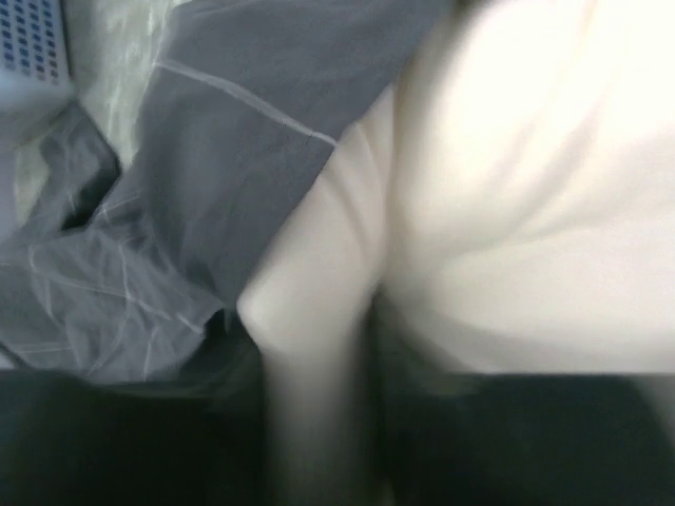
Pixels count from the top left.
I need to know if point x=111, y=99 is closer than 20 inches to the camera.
Yes.
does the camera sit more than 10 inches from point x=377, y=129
No.
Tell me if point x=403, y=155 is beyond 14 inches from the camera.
No.
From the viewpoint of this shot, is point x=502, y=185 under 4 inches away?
No.
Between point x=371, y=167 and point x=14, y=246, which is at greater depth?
Point x=14, y=246.
